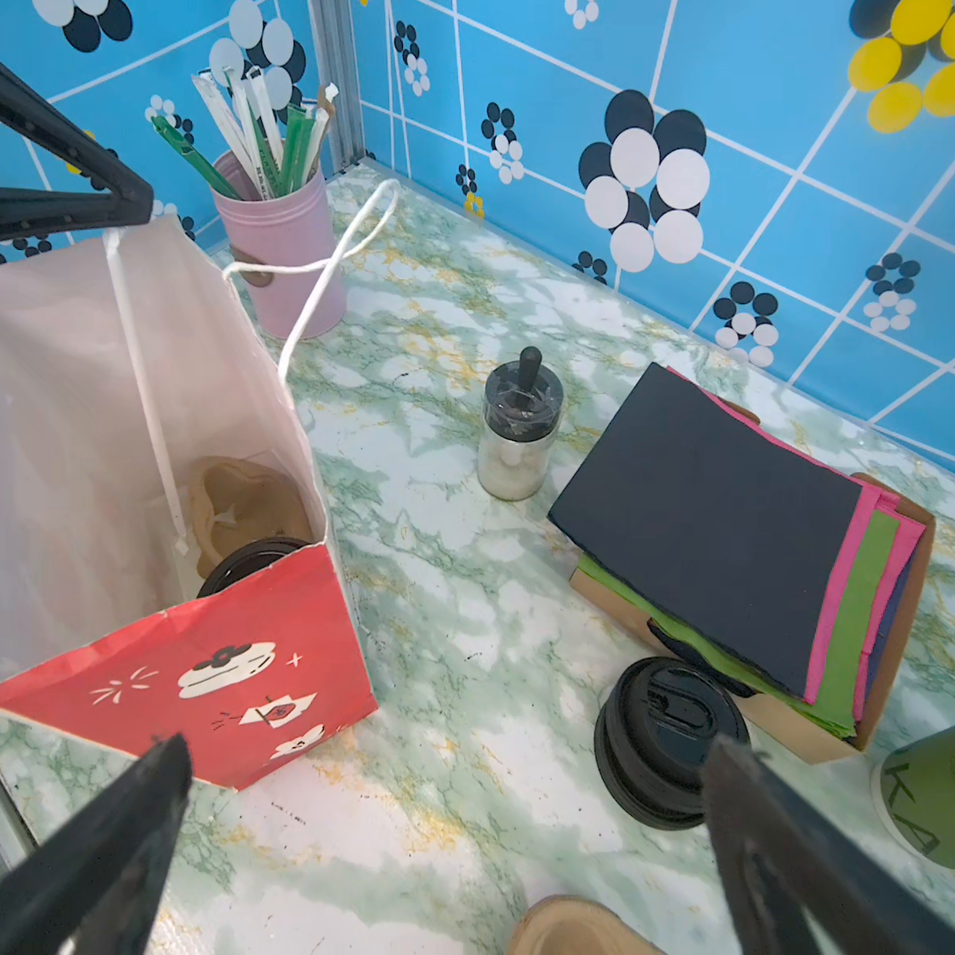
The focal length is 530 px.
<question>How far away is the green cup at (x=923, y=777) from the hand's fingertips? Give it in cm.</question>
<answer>39.7</answer>
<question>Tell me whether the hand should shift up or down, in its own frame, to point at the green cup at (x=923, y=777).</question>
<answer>down</answer>
